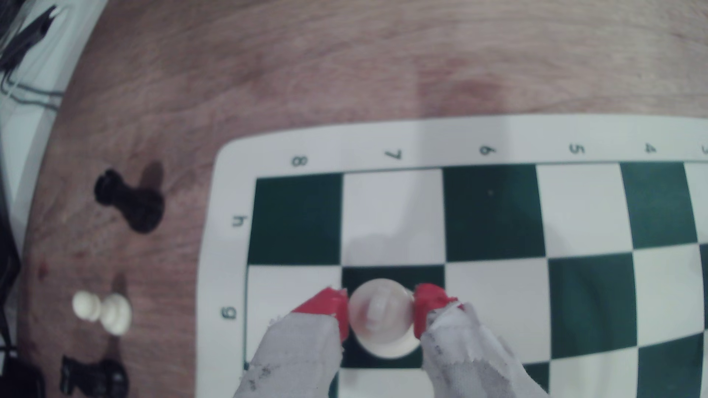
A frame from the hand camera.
Is the spot at <165, 294> more distant from the camera than 400 mm? nope
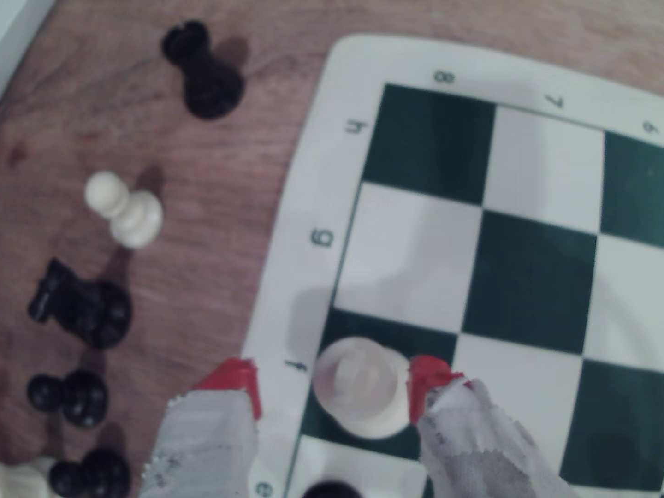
Is the spot at <428, 128> more distant from the camera than 300 mm? nope
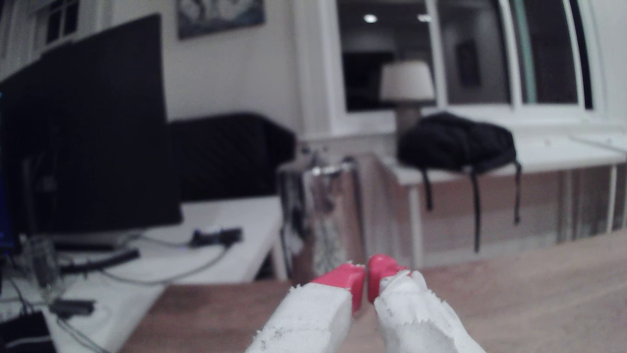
Is the spot at <25, 287> more distant from the camera than 250 mm? yep
